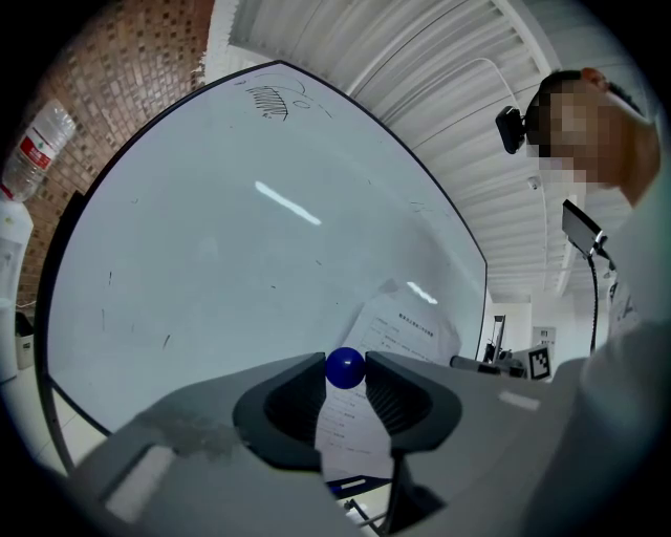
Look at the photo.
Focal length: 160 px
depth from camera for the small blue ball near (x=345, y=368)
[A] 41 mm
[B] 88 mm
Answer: B
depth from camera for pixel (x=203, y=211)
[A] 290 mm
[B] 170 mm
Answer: B
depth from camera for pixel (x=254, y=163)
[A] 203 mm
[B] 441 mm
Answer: A
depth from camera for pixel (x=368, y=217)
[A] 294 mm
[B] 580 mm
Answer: A
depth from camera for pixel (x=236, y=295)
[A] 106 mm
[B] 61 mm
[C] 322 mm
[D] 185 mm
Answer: D
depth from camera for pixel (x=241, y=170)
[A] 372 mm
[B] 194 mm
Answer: B
